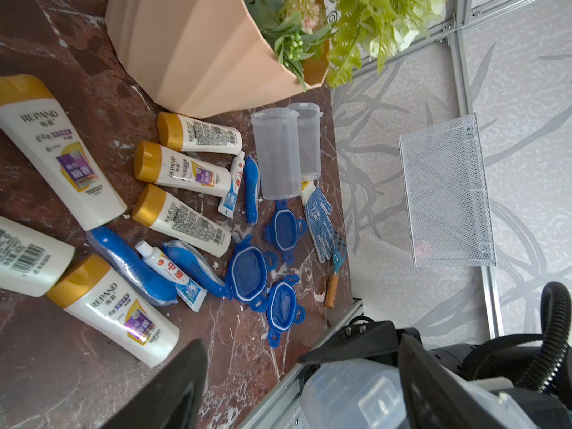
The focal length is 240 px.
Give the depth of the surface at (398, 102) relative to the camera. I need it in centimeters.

About 75.3 centimeters

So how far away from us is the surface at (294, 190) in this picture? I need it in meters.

About 0.429 meters

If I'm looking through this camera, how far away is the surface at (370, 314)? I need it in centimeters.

About 81.8 centimeters

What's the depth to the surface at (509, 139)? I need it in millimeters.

About 599 millimeters

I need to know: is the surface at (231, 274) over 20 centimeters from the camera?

Yes

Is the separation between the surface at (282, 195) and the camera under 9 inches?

No

